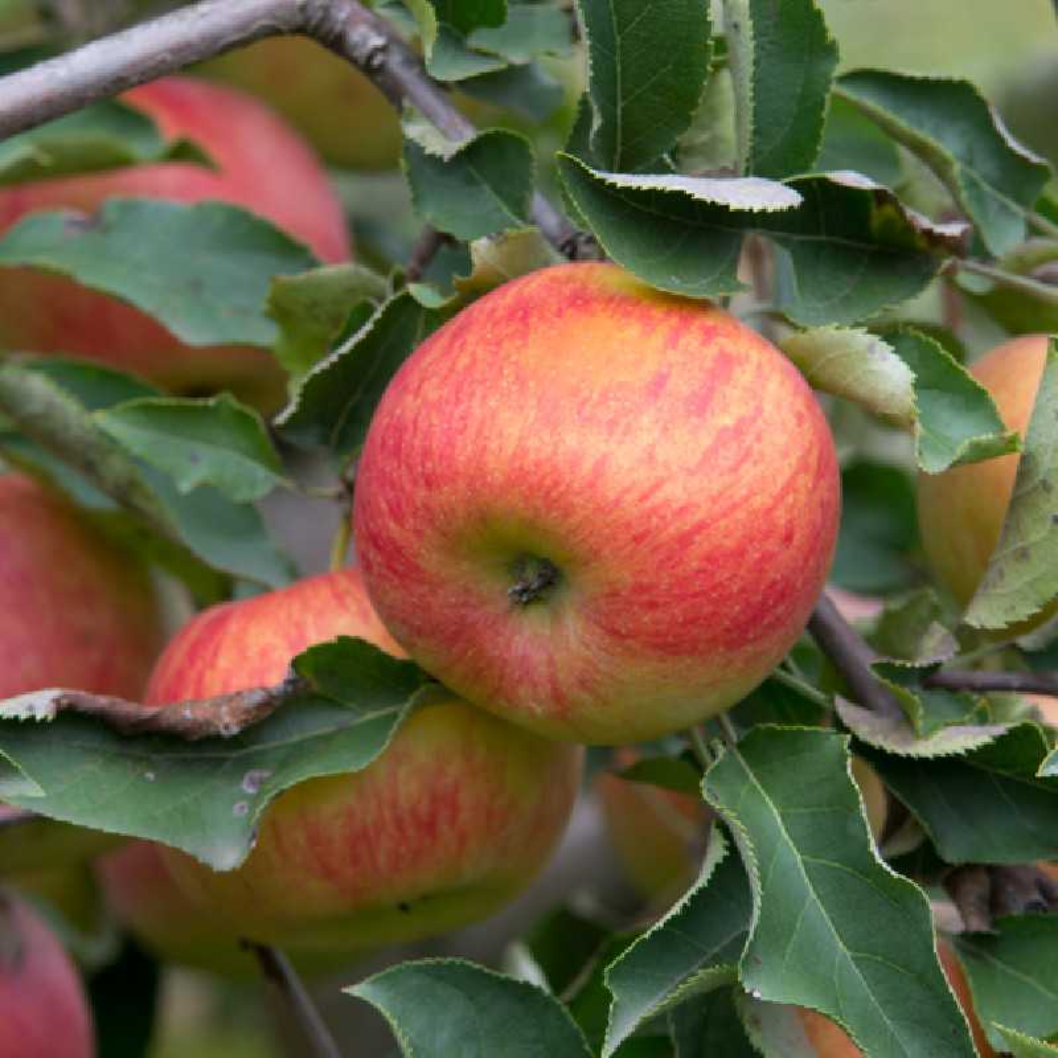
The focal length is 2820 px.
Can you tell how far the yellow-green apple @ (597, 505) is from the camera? 43.9 centimetres
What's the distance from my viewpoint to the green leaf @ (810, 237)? 48.7 centimetres
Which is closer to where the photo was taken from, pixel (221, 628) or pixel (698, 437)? pixel (698, 437)
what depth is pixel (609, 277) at 46.5 centimetres
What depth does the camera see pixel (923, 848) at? 49.3 centimetres
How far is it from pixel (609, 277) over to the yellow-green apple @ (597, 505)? 4.6 centimetres
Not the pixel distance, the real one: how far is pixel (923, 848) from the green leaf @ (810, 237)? 10.8 centimetres
